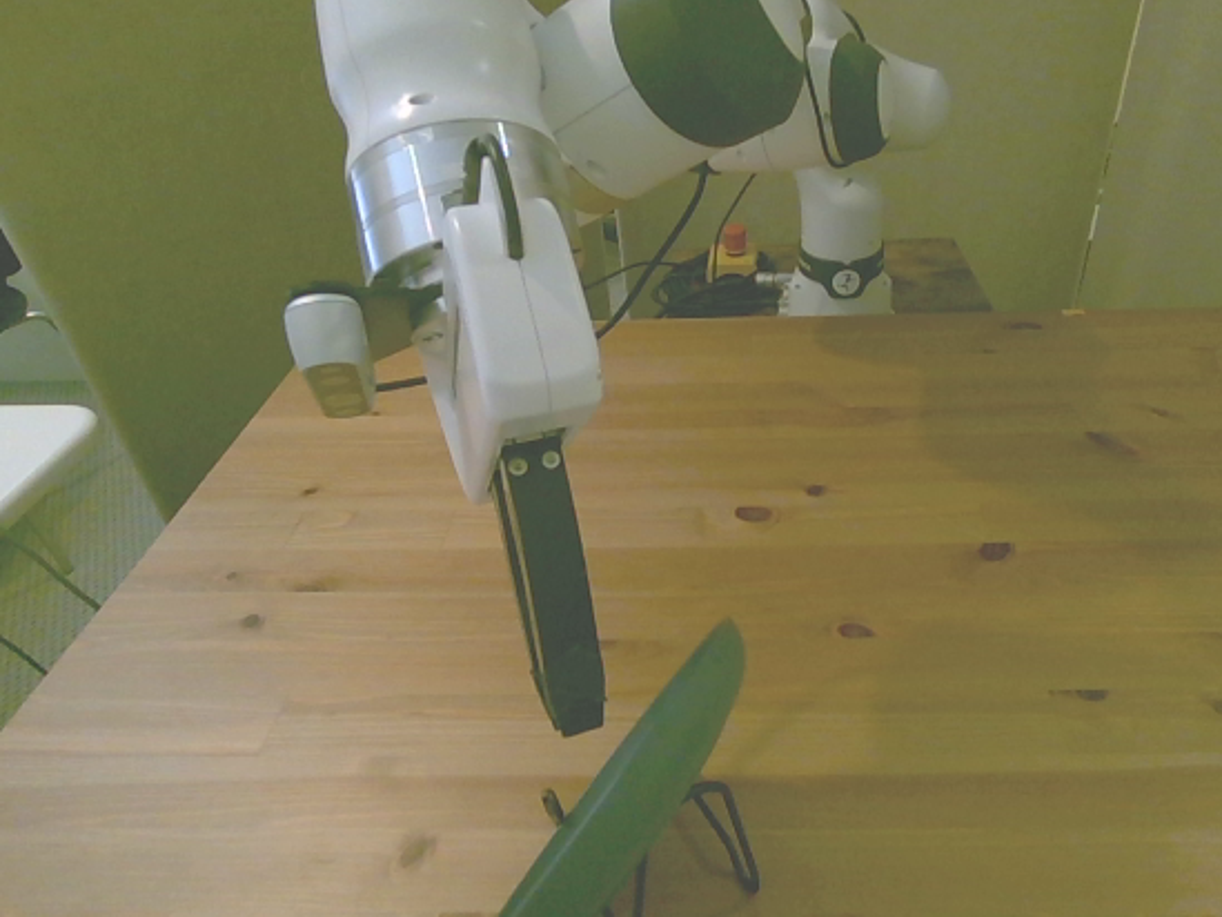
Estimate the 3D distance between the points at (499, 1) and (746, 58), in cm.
10.2
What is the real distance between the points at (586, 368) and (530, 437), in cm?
7.1
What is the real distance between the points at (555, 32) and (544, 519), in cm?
22.1
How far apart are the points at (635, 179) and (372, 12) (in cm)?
13.2
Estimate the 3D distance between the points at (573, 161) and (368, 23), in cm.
10.5
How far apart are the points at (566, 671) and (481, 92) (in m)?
0.216
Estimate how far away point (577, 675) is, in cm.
30.5
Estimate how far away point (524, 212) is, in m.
0.261
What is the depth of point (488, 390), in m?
0.241
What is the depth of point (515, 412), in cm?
24.4
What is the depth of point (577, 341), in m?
0.248
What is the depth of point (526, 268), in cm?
25.2
